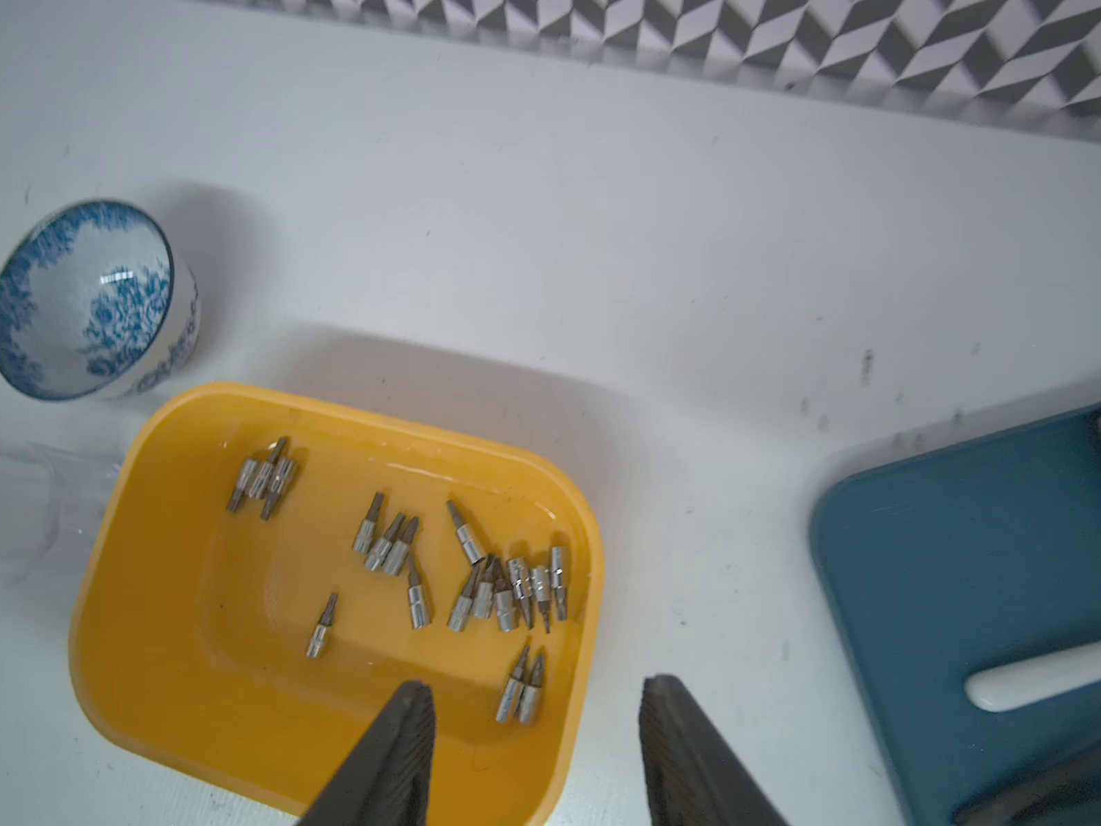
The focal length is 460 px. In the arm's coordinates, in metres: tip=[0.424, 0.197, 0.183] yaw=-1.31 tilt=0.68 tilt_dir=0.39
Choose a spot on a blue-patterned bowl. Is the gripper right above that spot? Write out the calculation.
Blue-patterned bowl: at (91, 301)
Where the gripper would land: (531, 591)
Offset right in the picture ≈ -0.290 m
Offset up in the picture ≈ 0.167 m
Picture right, in the arm's axes = (cos(yaw), sin(yaw)) = (cos(-1.31), sin(-1.31)) = (0.258, -0.966)
Picture up, in the arm's axes = (-sin(yaw), cos(yaw)) = (0.966, 0.258)
Move = offset right × picture right + offset up × picture up = -0.290 × (0.258, -0.966) + 0.167 × (0.966, 0.258) = (0.087, 0.323) m
New position = tip + move = (0.424, 0.197) + (0.087, 0.323) = (0.511, 0.520) m
Distance to move = √(0.087² + 0.323²) = 0.335 m
Lined up (within 0.02 m)? 0.335 ≥ 0.02, so no
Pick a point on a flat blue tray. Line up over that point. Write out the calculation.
Flat blue tray: at (958, 573)
Where the gripper would land: (531, 591)
Offset right in the picture ≈ 0.224 m
Offset up in the picture ≈ 0.012 m
Picture right, in the arm's axes = (cos(yaw), sin(yaw)) = (cos(-1.31), sin(-1.31)) = (0.258, -0.966)
Picture up, in the arm's axes = (-sin(yaw), cos(yaw)) = (0.966, 0.258)
Move = offset right × picture right + offset up × picture up = 0.224 × (0.258, -0.966) + 0.012 × (0.966, 0.258) = (0.069, -0.213) m
New position = tip + move = (0.424, 0.197) + (0.069, -0.213) = (0.493, -0.016) m
Distance to move = √(0.069² + (-0.213)²) = 0.224 m
Lined up already (within 0.02 m)? 0.224 ≥ 0.02, so no
